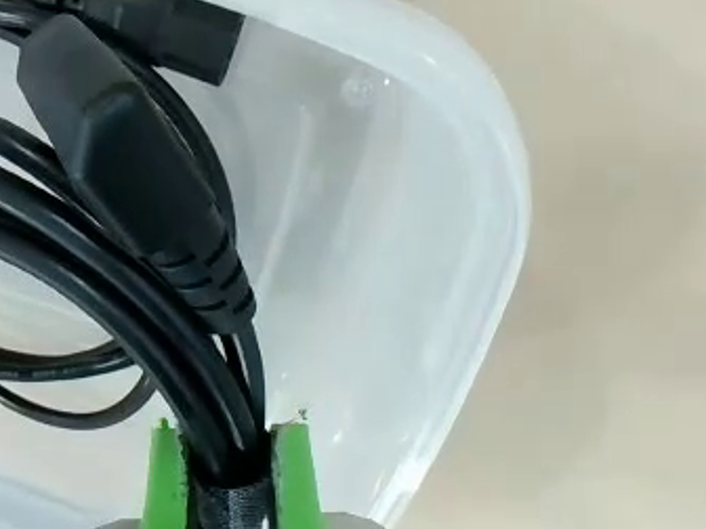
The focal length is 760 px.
How far is point <633, 406> away from point <206, 236>, in millimeters? -> 226 mm
the depth at point <320, 187>, in millimeters? -> 253 mm
which of point <206, 236> and point <404, 187> does the camera see from farther away -> point <404, 187>
Distance between point <404, 187> and point <320, 187> please
Use millimeters. -> 28 mm
Could you work out the distance between point <505, 467> and point <469, 458>, in millimeters? -> 16 mm
Can you tell how far point <459, 431> is from the camera, in millimeters? -> 299 mm
